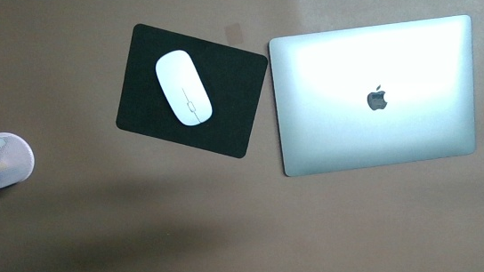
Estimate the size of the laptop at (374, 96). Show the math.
Actual size ~ 30.1 cm
Endpoints: (277, 108), (472, 84)
Apparent size = sqrt((472 - 277)**2 + (108 - 84)**2) = 196 px
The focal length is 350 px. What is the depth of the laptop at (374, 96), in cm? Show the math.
Distance = focal length * actual size / apparent size = 350 * 30.1 / 196 = 53.8 cm
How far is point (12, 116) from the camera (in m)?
0.526
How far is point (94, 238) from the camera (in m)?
0.560
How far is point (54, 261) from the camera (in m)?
0.565
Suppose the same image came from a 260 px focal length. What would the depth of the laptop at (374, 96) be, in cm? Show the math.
Distance = focal length * actual size / apparent size = 260 * 30.1 / 196 = 39.9 cm
